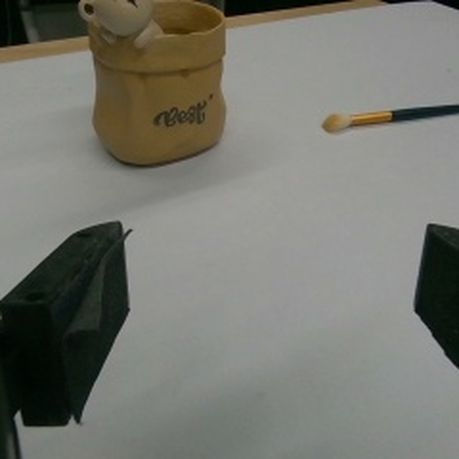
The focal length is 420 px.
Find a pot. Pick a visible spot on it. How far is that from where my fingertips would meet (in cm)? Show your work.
Where the fingertips would meet: pixel (267, 257), depth ≈ 11.4 cm
Pot: pixel (161, 81), depth ≈ 22.6 cm
Forward = object depth − fingertip depth = 22.6 − 11.4 = 11.2 cm
Right of the fingertips ≈ -4.8 cm
Down from the fingertips ≈ -8.8 cm
Distance = √(forward² + right² + down²) = √(11.2² + (-4.8)² + (-8.8)²) = 15.0 cm
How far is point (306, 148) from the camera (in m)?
0.289
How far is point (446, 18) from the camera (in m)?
0.533
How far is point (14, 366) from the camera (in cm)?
6.5
